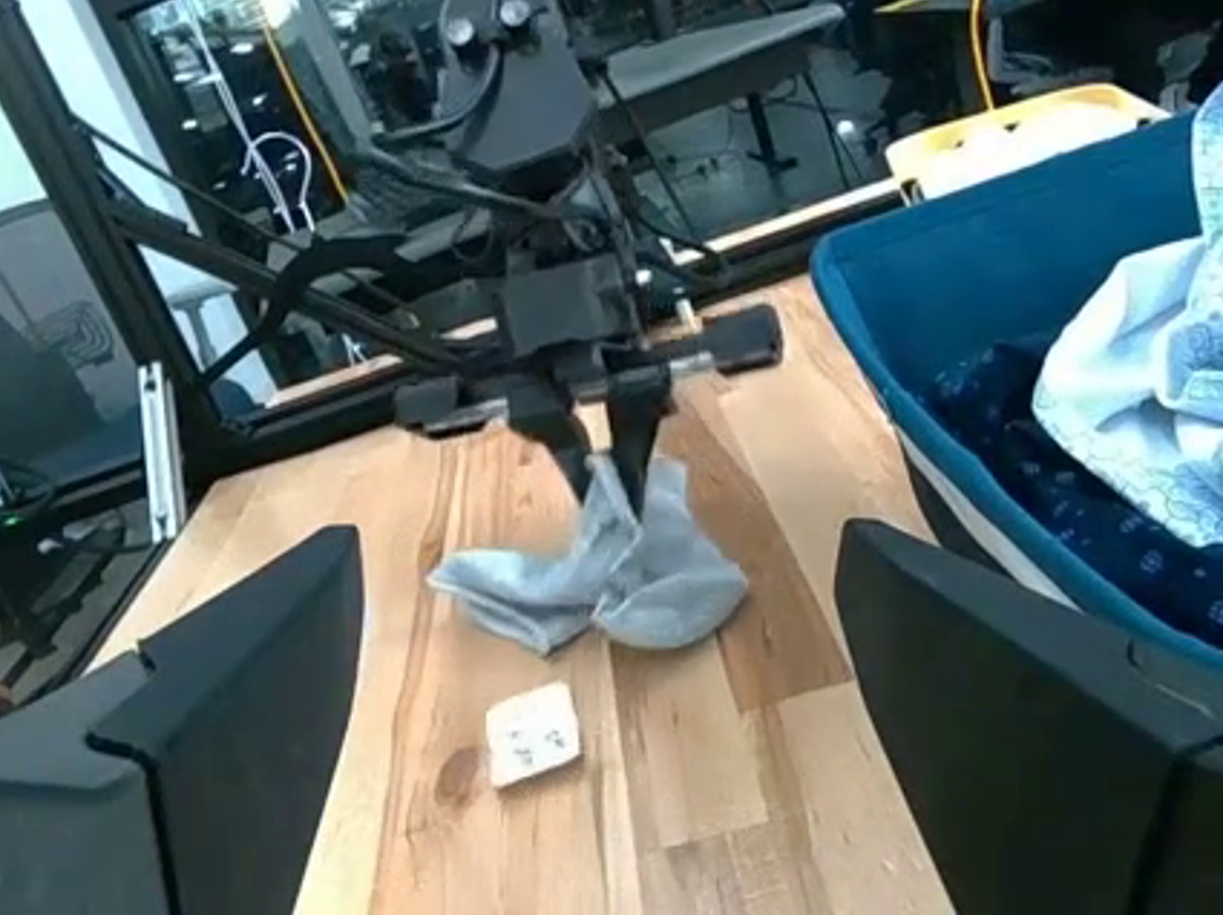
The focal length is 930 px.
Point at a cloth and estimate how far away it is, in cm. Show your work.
Position in the image: (646, 582)
Edge pixels: (512, 641), (692, 516)
Size in pixels = √((692 − 512)² + (641 − 516)²) = 219 px
Actual size ≈ 10.1 cm
Depth = focal length × actual size ÷ size in pixels = 930 × 10.1 ÷ 219 = 42.9 cm
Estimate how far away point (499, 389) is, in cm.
44.1
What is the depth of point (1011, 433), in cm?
27.7
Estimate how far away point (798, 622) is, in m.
0.369
